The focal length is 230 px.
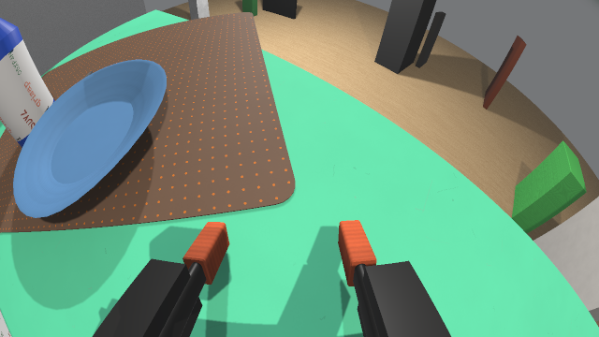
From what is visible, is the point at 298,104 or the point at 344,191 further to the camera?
the point at 298,104

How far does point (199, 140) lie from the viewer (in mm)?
134

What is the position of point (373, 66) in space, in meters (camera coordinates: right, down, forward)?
(0.701, -0.956, 1.947)

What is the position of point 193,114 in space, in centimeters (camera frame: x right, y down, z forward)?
(-7.5, -3.8, 14.7)

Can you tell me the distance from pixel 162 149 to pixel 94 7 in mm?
577

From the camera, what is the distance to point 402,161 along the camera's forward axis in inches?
5.42

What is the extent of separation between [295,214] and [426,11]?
7.444ft

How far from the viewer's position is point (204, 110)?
150 mm

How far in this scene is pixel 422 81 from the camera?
1911 millimetres

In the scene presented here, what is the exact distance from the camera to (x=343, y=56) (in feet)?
6.578

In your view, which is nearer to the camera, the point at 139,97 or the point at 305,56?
the point at 139,97

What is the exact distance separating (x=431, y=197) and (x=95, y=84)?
293mm

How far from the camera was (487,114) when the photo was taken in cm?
177.5

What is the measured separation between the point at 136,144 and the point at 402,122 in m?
1.653

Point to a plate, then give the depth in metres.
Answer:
[86,135], 0.126 metres

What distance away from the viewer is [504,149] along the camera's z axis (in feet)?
4.919

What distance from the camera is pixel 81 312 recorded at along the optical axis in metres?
0.065

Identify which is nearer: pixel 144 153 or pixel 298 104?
pixel 144 153
